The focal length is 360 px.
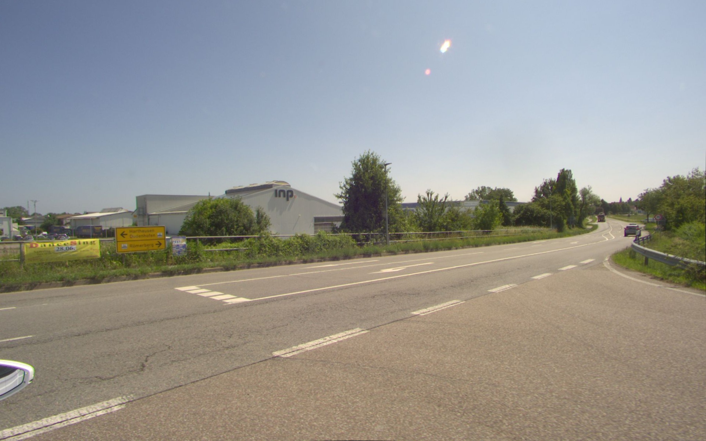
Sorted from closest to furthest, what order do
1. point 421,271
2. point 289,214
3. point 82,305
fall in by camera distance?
point 82,305 → point 421,271 → point 289,214

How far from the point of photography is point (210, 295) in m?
8.43

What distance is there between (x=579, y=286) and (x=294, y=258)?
38.8 ft

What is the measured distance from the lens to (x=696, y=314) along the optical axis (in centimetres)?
614

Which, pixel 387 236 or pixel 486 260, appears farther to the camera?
pixel 387 236

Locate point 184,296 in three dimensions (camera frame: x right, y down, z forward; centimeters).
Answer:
(-394, 154, 839)

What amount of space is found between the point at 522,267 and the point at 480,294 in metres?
6.45

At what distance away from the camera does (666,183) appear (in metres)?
54.3

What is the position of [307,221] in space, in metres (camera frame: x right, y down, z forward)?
(-7.82, -1.00, 61.85)

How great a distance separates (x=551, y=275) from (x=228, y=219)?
2380 cm

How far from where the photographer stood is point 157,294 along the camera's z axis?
870 cm

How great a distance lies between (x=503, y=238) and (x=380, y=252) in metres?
26.7

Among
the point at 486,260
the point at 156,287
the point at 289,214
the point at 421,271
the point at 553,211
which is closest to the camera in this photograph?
the point at 156,287

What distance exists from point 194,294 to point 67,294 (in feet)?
10.9

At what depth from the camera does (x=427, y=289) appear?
8860mm

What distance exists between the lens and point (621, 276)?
10.9 meters

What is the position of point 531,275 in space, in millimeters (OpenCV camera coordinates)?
(5717, 1472, 11584)

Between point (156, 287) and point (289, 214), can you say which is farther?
point (289, 214)

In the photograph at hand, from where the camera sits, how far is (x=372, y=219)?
27348mm

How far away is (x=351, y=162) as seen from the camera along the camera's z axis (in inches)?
1071

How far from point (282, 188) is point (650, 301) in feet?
178

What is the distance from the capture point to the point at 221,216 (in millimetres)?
28257

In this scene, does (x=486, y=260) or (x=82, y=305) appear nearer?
(x=82, y=305)
